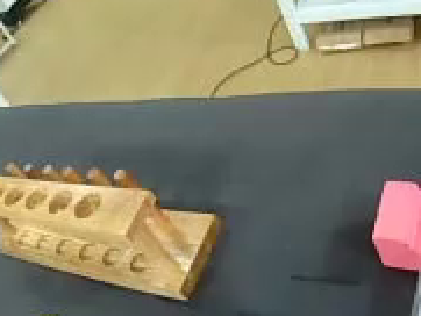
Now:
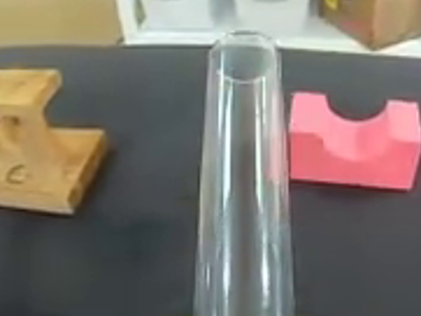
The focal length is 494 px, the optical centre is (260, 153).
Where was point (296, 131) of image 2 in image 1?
[382, 236]
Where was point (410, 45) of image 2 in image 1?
out of view
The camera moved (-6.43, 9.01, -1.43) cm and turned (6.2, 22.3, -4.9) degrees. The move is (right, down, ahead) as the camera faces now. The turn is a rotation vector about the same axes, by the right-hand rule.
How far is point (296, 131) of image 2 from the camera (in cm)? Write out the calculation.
Match in image 1: (382, 236)
Lens distortion: small
With the camera's turn undone = (382, 236) rotated by (-6.2, -22.3, 4.9) degrees = (177, 293)
Shift in y = 293 - 131 = 162 px
Pixels from centre = 293 - 153 = 140 px
Depth = (focal length × move down - pixels from centre × move ahead) / shift = (494 × 9.01 - 140 × (-1.43)) / 162 = (4450.94 - (-200.2)) / 162 = 4651.14 / 162 = 28.7 cm
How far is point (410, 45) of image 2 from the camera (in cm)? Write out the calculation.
Match in image 1: out of view, so can't triangulate
Depth by eye ≈ 163.9 cm
